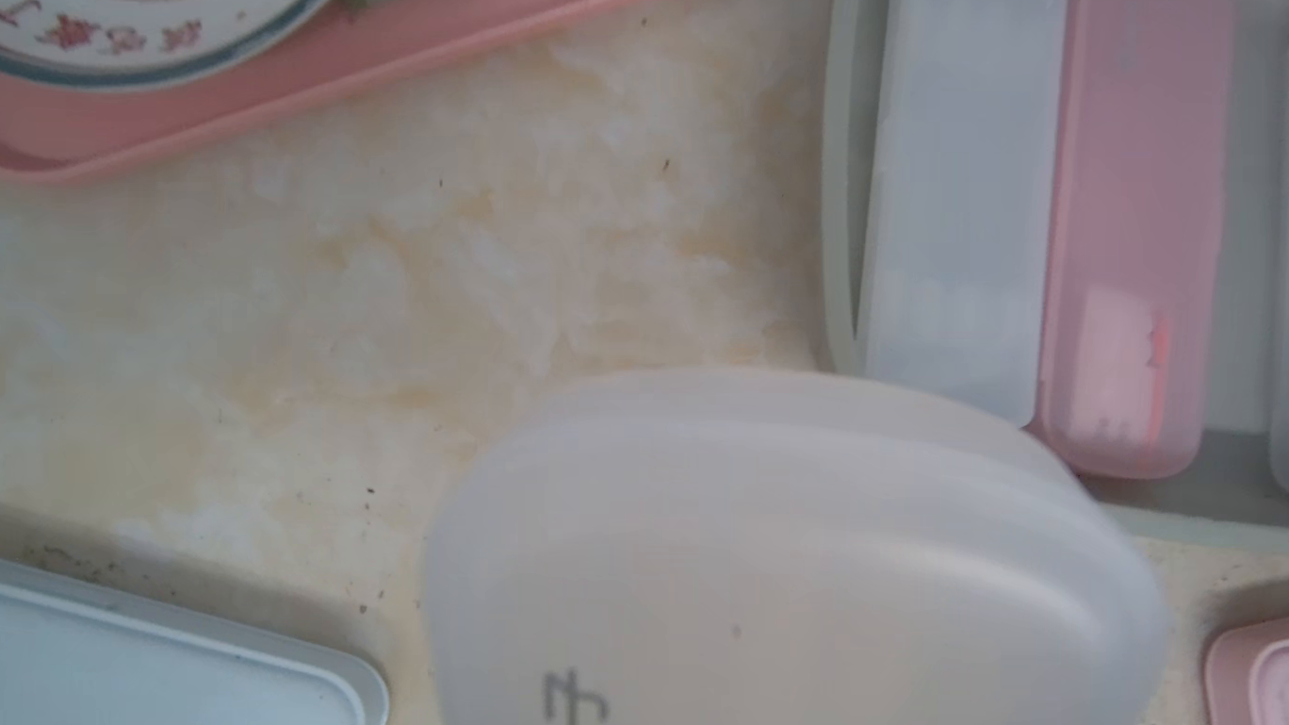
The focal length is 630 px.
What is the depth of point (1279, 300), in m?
0.284
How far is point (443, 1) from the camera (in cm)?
23.6
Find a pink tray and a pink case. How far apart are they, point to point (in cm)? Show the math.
Pink tray: at (42, 135), depth ≈ 21.7 cm
Pink case: at (1148, 44), depth ≈ 27.8 cm
Offset across the image ≈ 42.5 cm
Depth offset = 27.8 − 21.7 = 6.1 cm
Straight-line distance = √(offset across the image² + depth offset²) = √(42.5² + 6.1²) = 42.9 cm
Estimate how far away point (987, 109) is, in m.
0.265
